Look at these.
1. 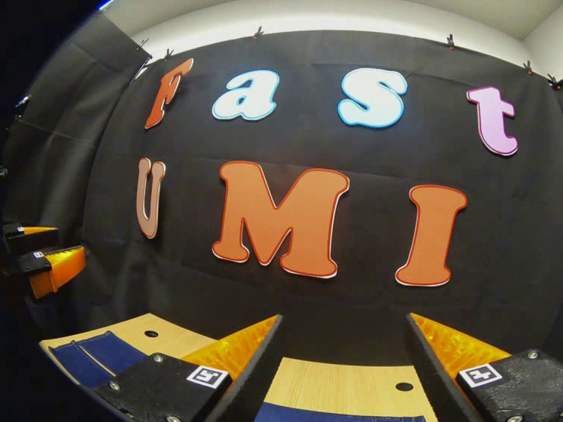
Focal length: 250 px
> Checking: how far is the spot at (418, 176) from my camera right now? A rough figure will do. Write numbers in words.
twenty-one inches
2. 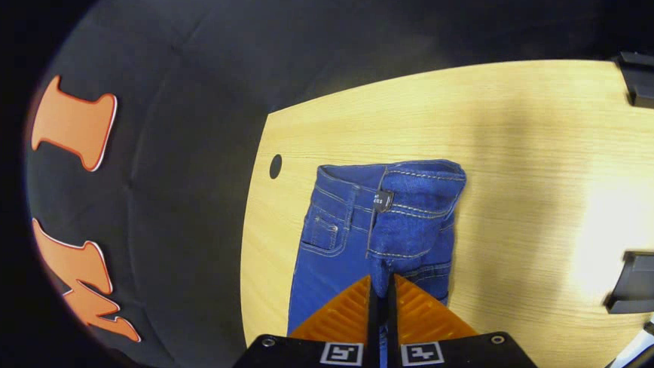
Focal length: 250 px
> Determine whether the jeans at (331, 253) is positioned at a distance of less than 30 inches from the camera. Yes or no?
yes
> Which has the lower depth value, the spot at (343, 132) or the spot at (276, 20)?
the spot at (343, 132)
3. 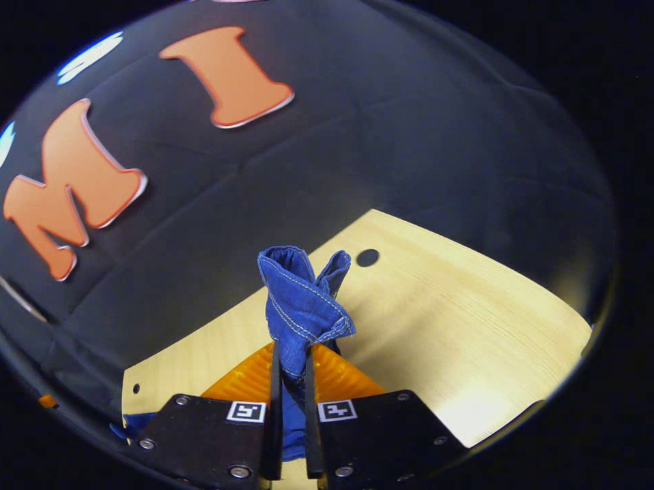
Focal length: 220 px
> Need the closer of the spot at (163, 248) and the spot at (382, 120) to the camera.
the spot at (163, 248)
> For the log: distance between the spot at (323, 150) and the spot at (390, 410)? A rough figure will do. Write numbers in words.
twenty inches
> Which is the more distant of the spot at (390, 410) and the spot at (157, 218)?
the spot at (157, 218)
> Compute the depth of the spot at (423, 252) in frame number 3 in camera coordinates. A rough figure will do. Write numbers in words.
sixteen inches
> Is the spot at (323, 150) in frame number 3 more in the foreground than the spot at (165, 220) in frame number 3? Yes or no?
no
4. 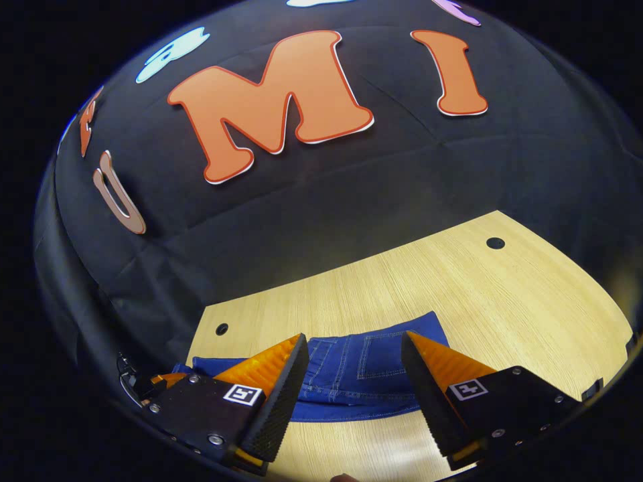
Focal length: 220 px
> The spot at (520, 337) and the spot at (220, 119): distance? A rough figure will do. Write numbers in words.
twenty-eight inches
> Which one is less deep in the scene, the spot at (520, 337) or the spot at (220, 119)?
the spot at (520, 337)
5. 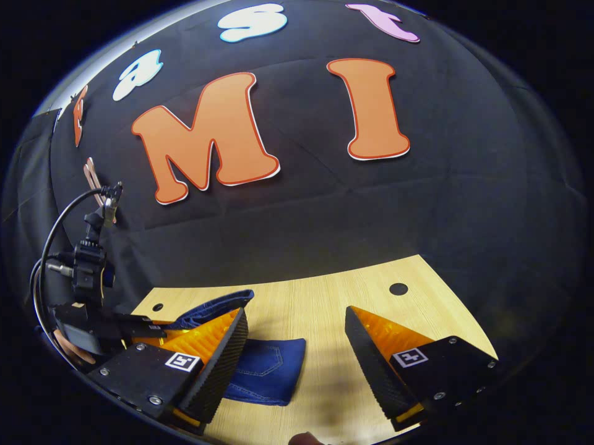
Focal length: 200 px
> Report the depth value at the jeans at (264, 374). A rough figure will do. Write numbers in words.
eleven inches
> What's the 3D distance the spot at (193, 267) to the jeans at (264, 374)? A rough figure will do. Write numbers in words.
nineteen inches
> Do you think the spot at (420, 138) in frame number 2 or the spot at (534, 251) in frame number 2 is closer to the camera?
the spot at (534, 251) in frame number 2
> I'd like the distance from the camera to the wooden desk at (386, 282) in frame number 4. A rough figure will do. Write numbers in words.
nineteen inches
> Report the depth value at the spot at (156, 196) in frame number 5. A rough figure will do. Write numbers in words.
nineteen inches
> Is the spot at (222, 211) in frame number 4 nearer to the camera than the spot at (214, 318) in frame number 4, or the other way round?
the spot at (222, 211) in frame number 4
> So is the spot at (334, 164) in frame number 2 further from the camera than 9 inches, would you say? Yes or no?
yes
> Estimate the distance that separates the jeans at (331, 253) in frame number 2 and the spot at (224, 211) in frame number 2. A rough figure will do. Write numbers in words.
sixteen inches
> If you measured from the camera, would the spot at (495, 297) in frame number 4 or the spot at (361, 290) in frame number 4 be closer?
the spot at (495, 297) in frame number 4
